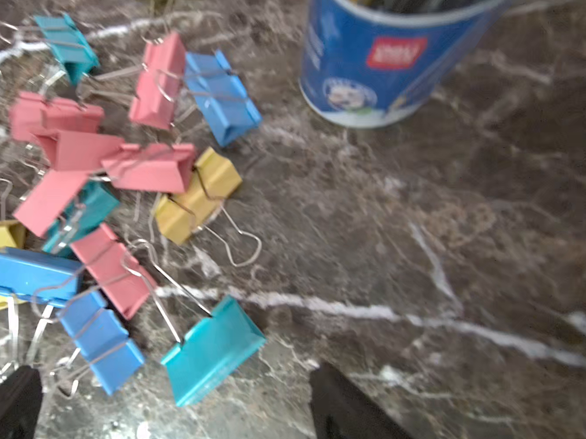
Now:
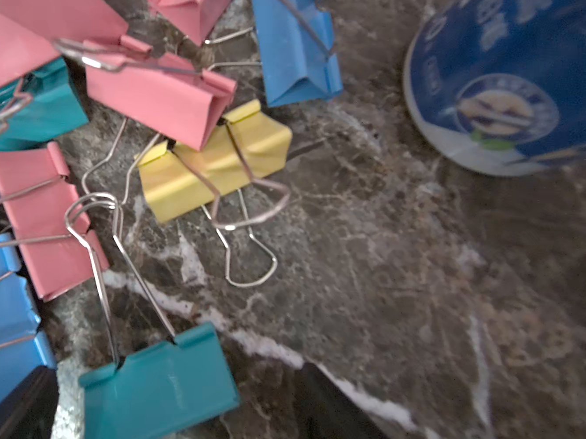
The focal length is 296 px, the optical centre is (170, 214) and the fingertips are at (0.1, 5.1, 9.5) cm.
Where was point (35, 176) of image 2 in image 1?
[99, 246]
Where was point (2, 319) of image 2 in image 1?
[106, 337]
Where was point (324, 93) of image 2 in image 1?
[250, 124]
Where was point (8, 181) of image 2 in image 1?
[86, 254]
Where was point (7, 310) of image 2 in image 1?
[107, 331]
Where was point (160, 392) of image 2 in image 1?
[210, 348]
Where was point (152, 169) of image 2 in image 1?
[161, 215]
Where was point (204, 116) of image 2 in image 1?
[178, 174]
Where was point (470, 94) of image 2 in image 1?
[329, 92]
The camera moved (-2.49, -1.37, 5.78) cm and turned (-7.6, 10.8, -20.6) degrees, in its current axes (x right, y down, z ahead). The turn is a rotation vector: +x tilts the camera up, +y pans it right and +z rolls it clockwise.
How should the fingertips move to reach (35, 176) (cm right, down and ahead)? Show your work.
Match in image 1: (99, 246)
Lens distortion: small
Without the rotation = (99, 246) rotated by (7.6, -10.8, 20.6) degrees = (37, 169)
Shift in y = 169 - 176 = -7 px, too small to triangulate
Depth ≈ 11.0 cm
Right of the camera = (x - centre x) · depth / focal length = (35 - 170) · 11.0 / 296 = -5.0 cm
Down from the camera = (y - centre y) · depth / focal length = (176 - 214) · 11.0 / 296 = -1.4 cm
From the fingertips = (right, down, depth) - fingertips = (-5.0, -1.4, 11.0) - (0.1, 5.1, 9.5) = (-5.1, -6.5, 1.5) cm
Would the fingertips close on that exact spot? no
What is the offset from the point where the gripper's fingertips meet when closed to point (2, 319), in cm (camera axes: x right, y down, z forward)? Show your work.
Match in image 1: (106, 337)
Lens distortion: small, but non-square pixels can throw off triangulation
Depth ≈ 10.5 cm
Right of the camera ≈ -6.0 cm
Down from the camera ≈ 3.5 cm
From the fingertips = (right, down, depth) - fingertips = (-6.0, 3.5, 10.5) - (0.1, 5.1, 9.5) = (-6.1, -1.6, 1.0) cm
Would the fingertips close on that exact spot? no
